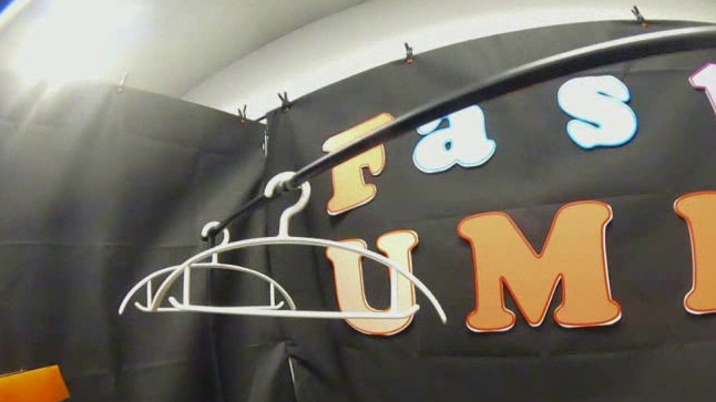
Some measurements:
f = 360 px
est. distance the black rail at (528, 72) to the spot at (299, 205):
34 cm
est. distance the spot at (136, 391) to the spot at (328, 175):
103 cm
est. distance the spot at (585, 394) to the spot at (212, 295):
117 cm
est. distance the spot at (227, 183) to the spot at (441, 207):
84 cm
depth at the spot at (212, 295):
111 cm
